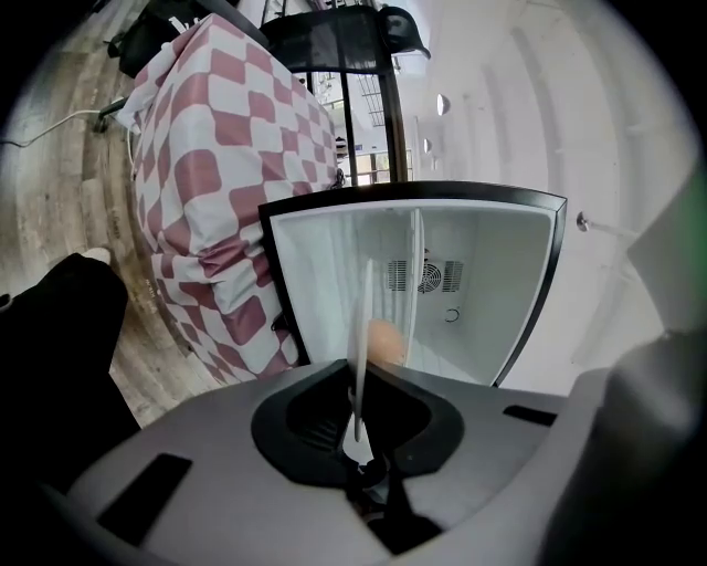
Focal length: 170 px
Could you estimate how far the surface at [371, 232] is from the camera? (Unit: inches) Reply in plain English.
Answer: Depth: 15.9 inches.
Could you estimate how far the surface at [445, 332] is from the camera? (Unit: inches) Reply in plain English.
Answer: Depth: 17.4 inches.
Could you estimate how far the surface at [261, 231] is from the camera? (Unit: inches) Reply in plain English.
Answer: Depth: 10.2 inches.
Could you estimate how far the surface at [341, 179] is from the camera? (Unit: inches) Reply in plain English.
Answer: Depth: 24.4 inches.
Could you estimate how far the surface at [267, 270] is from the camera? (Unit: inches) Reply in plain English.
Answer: Depth: 11.4 inches.
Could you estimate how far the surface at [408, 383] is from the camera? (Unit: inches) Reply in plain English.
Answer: Depth: 2.8 inches.
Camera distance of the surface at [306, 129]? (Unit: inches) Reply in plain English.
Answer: 14.7 inches from the camera.
